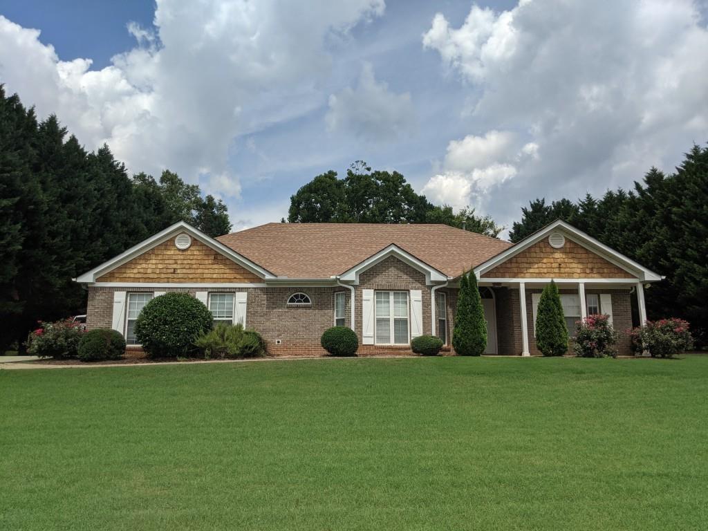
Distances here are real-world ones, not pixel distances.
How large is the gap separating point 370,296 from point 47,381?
10.4 m

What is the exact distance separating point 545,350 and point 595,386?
654 cm

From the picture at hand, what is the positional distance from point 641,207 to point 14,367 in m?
28.9

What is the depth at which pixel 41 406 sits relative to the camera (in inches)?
418

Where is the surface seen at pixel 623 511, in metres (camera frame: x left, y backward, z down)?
(-2.51, -5.00, 2.29)

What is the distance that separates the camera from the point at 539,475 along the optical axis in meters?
6.05

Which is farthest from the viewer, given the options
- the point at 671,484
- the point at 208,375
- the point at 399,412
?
the point at 208,375

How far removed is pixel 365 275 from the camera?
19.7 metres

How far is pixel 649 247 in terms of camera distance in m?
25.6

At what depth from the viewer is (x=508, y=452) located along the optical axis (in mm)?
7023

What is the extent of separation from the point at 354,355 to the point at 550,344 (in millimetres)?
6784

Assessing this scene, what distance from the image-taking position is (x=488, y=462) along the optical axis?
6598 mm

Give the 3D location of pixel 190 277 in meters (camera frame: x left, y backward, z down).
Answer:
(6.27, -20.53, 0.46)

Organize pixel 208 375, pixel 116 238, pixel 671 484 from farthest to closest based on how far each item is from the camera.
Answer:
pixel 116 238
pixel 208 375
pixel 671 484

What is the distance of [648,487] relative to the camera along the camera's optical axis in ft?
18.5

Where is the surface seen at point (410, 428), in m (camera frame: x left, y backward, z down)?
(-0.89, -8.45, 2.57)

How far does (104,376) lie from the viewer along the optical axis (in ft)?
46.2

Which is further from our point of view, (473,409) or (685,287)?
(685,287)

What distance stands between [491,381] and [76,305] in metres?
23.9

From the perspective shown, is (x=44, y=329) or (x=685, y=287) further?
(x=685, y=287)

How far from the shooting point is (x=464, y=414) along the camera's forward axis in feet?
31.1

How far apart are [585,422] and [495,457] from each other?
2.86 metres

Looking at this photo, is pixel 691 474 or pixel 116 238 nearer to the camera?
pixel 691 474
